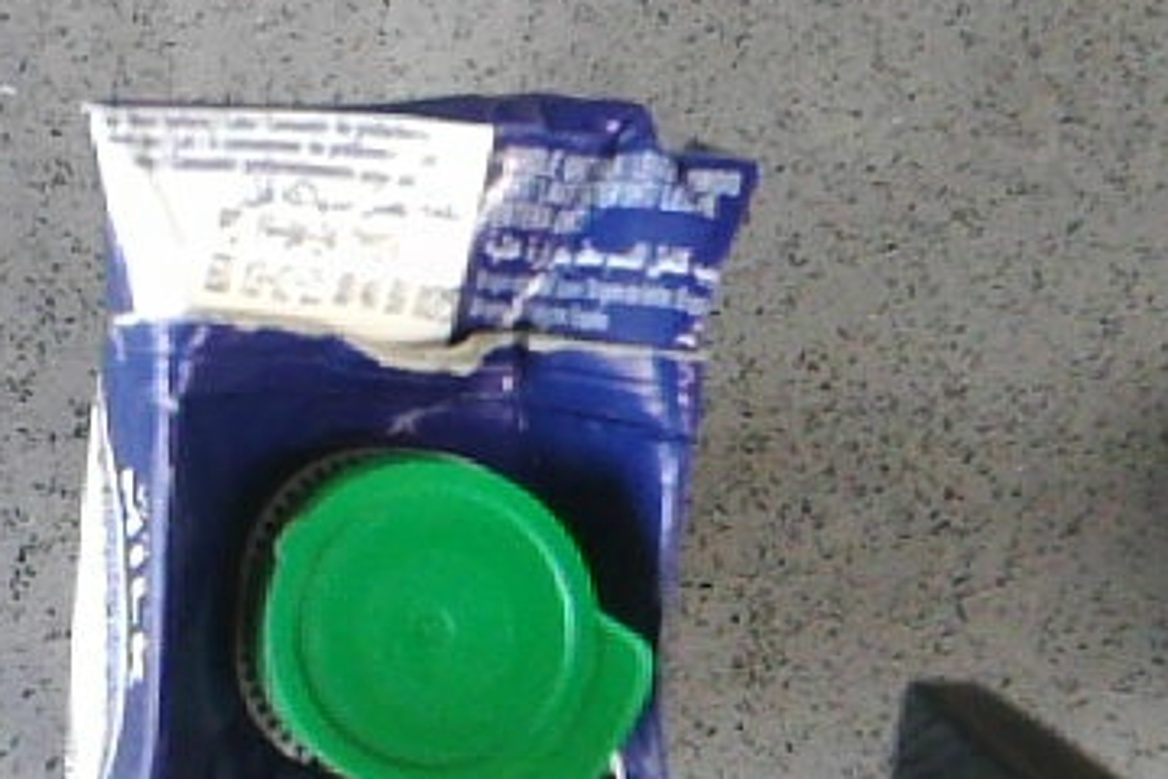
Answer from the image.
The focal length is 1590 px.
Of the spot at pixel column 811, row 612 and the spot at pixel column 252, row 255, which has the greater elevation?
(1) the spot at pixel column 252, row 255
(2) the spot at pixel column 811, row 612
(1)
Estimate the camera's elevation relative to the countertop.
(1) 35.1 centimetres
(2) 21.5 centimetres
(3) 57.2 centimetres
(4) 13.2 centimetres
(1)
